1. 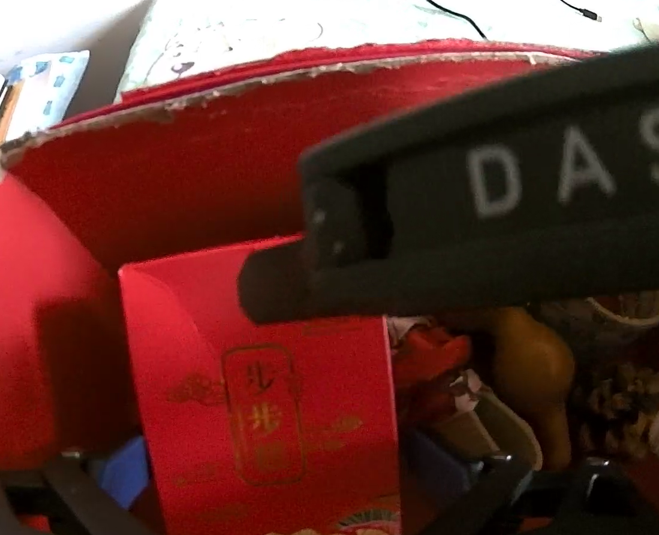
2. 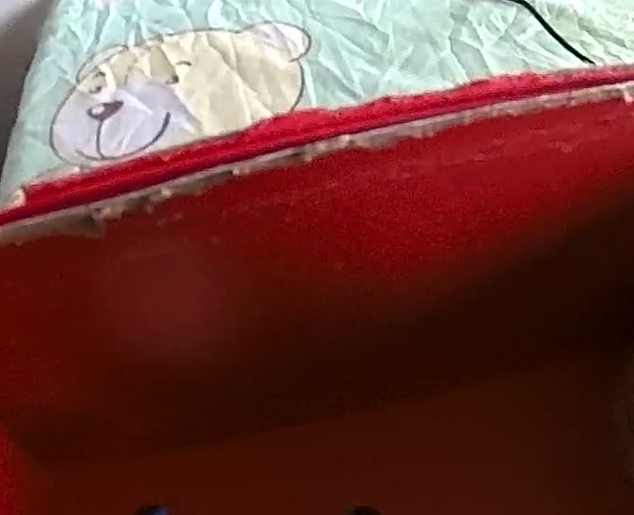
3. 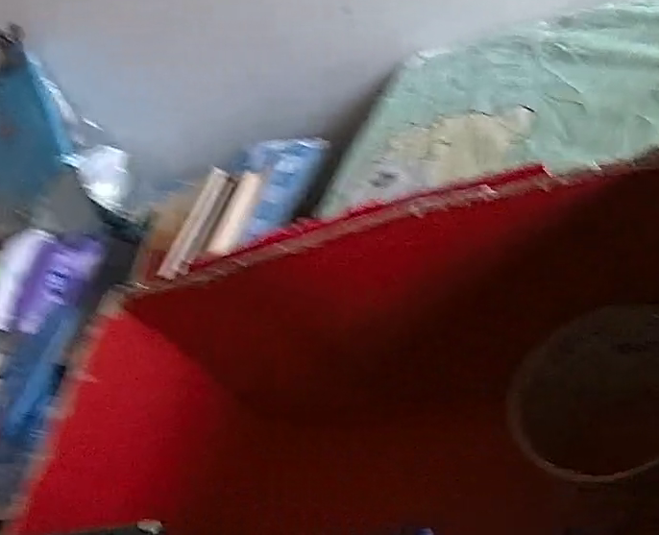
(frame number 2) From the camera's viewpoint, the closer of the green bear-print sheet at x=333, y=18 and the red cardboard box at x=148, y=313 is the red cardboard box.
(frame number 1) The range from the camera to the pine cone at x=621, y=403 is 16.0cm.
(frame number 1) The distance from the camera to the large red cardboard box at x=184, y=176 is 15.8cm.
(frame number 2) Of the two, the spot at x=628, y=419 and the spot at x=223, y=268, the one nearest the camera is the spot at x=223, y=268.
